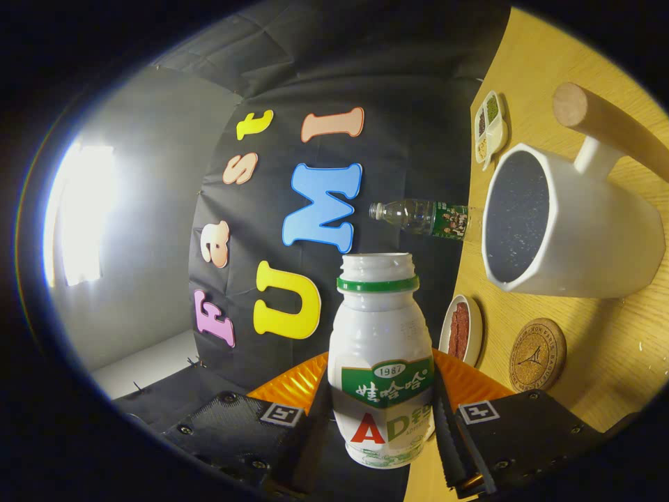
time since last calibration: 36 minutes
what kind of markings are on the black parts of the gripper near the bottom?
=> they have small square black and white tags, like printed markers.
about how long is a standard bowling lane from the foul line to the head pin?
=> it's 60 feet, or about 18.3 metres.
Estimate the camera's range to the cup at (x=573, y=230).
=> It's about 42 millimeters away.
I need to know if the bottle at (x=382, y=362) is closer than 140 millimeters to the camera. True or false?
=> true
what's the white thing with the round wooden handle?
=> it's a white mug with a dark speckled inside.
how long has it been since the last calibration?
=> 36 minutes
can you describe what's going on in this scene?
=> a gripper with orange and black fingers is holding a white bottle with a green and white label, seen through a wide fisheye lens. there's a wooden table on the right with a white mug, a round coaster and some small dishes. colourful letters are stuck on a black cloth behind it, and a bright light shines on the left.
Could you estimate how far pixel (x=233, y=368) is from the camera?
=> Its depth is about 953 millimeters.
